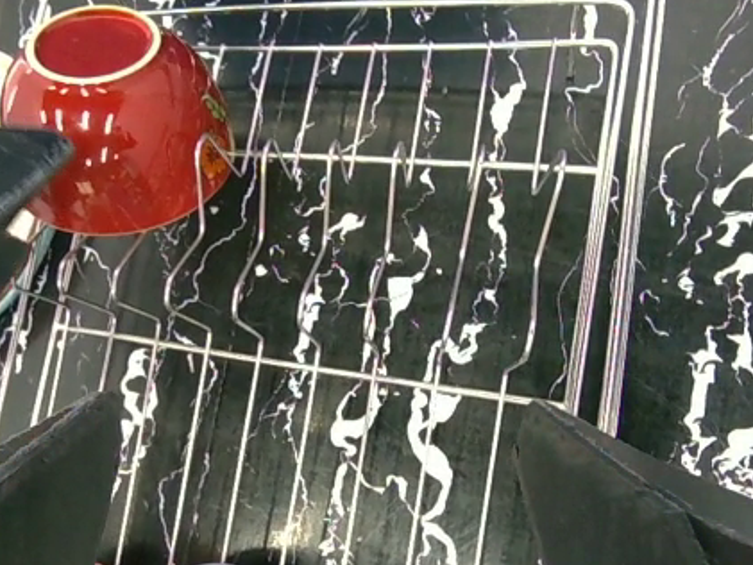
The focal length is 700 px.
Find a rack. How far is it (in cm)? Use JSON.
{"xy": [362, 278], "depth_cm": 37.0}
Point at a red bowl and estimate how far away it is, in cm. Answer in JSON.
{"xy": [104, 77], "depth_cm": 29.5}
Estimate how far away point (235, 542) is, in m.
0.369
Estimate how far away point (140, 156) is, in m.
0.308
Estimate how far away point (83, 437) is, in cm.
12.9
